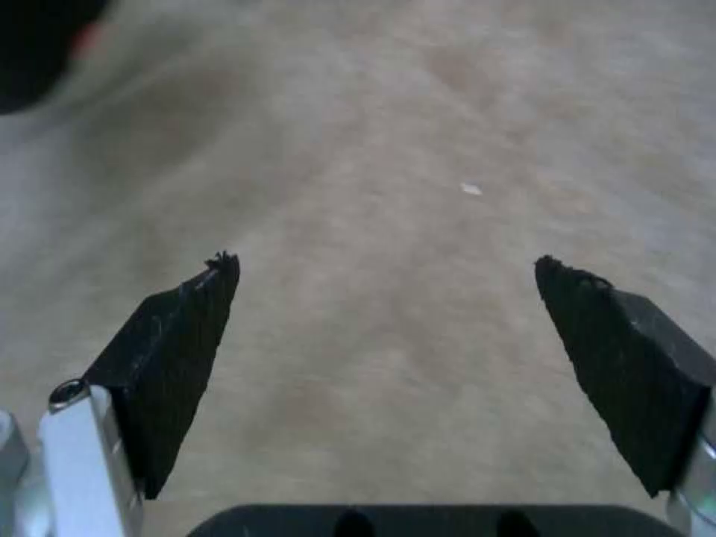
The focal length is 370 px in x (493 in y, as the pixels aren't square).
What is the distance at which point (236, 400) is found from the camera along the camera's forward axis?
0.28 meters

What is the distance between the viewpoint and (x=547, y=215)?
0.35m

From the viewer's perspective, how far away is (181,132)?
419 millimetres

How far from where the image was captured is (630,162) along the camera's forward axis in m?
0.37

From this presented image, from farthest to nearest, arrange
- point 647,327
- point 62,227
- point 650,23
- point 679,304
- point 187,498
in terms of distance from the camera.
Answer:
point 650,23, point 62,227, point 679,304, point 187,498, point 647,327

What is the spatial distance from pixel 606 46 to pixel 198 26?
1.795 ft

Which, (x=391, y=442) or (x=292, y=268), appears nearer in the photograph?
(x=391, y=442)

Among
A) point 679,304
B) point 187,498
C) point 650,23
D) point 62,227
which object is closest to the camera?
point 187,498

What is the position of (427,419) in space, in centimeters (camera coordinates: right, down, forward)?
(5.2, 8.5, 27.0)

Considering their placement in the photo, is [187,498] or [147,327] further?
[187,498]

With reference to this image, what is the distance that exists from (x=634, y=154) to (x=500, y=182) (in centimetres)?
14.6

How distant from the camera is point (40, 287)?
0.34m

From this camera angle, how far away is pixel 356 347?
29.7 cm

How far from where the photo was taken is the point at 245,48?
48.5cm

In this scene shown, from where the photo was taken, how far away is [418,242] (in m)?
0.34

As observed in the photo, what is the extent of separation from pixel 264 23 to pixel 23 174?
319 mm

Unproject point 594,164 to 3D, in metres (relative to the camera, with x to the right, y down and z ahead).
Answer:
(0.243, -0.080, 0.372)

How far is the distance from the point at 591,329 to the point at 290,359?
23.5cm

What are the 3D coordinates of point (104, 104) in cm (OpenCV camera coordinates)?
(-31.6, -15.2, 44.7)

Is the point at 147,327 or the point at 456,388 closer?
the point at 147,327

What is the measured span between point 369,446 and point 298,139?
261mm

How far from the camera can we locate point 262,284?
327 mm

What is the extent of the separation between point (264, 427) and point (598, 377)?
23.3 cm
